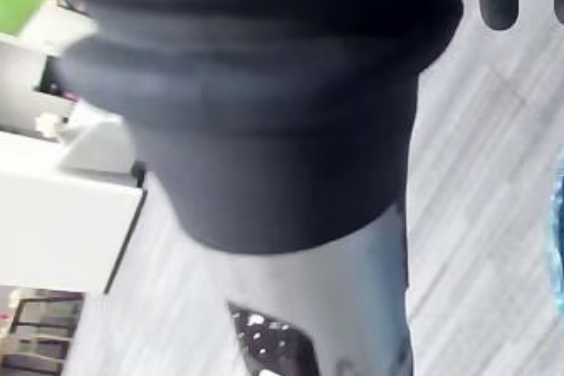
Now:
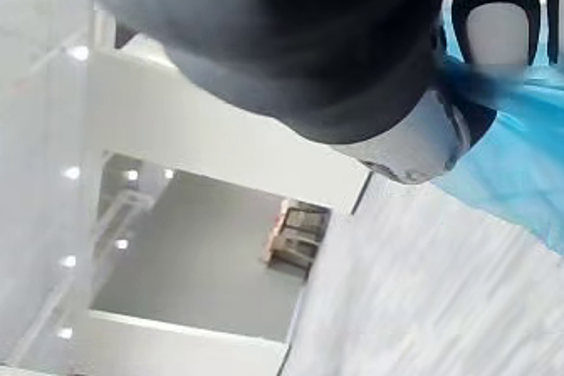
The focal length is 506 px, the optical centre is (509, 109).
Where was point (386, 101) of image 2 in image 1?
on the gripper
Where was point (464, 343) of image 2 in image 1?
out of view
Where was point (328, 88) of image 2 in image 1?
on the gripper
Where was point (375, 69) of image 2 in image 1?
on the gripper
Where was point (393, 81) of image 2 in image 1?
on the gripper
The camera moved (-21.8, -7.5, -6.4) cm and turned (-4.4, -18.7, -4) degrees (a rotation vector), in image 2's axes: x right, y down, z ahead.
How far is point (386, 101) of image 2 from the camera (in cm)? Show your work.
Match in image 1: it moves with the camera, so can't triangulate
Depth: about 7.2 cm
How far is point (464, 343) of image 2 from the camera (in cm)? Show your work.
Match in image 1: out of view, so can't triangulate
Depth: about 163.7 cm
